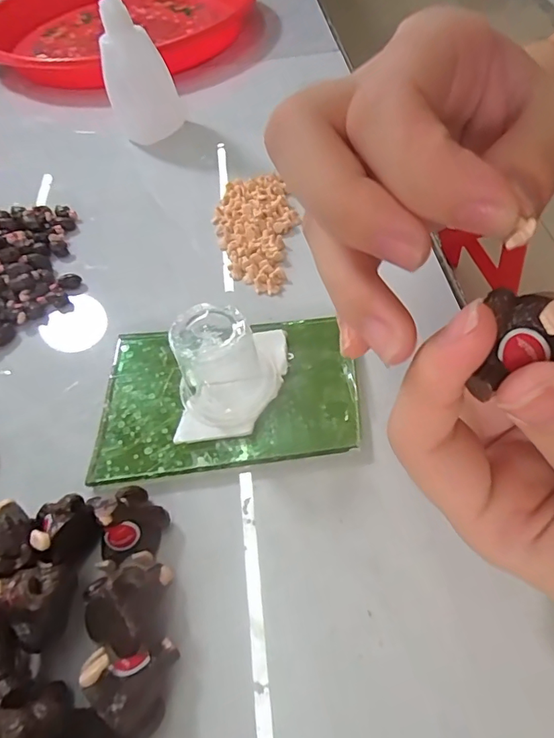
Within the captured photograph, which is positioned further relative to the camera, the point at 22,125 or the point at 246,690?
the point at 22,125

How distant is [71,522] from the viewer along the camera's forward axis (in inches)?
6.61

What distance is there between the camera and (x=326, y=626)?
0.515 feet

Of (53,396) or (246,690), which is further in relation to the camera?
(53,396)

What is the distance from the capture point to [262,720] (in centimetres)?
14.8

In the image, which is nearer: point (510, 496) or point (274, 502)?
point (510, 496)

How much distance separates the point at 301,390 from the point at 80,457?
0.293 feet

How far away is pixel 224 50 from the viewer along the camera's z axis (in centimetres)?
39.6

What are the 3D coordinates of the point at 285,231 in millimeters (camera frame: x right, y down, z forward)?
(6, -77, 257)

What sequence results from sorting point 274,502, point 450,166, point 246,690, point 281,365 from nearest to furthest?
point 450,166 < point 246,690 < point 274,502 < point 281,365

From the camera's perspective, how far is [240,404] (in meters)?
0.193

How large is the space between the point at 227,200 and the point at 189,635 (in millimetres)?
213

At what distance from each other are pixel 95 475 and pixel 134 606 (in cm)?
5.4

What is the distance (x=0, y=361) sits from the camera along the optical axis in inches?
9.16

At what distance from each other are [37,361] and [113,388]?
0.047 meters

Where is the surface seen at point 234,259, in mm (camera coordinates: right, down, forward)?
(-20, -57, 244)

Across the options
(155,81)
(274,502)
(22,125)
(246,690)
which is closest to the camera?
(246,690)

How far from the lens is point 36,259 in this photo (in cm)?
25.8

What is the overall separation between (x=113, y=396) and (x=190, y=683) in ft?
0.349

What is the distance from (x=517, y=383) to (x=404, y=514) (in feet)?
0.300

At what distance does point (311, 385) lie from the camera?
19.6 centimetres

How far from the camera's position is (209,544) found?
0.176 m

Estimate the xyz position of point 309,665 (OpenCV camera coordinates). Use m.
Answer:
(0.011, 0.087, 0.152)
